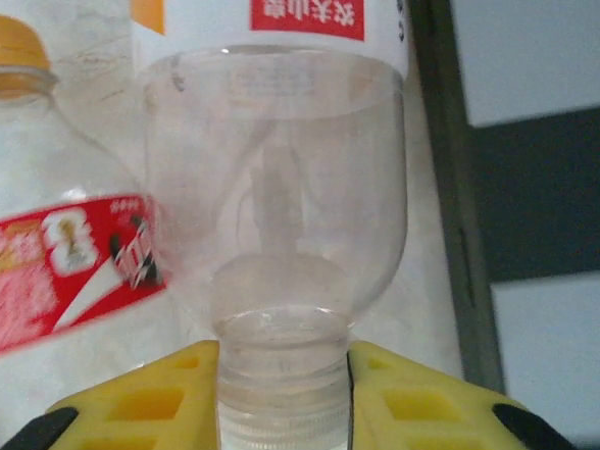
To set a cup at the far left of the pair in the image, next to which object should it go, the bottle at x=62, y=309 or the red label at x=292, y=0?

the bottle

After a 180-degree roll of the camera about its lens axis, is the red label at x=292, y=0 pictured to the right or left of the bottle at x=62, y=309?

left

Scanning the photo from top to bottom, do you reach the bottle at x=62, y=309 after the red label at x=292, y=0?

yes

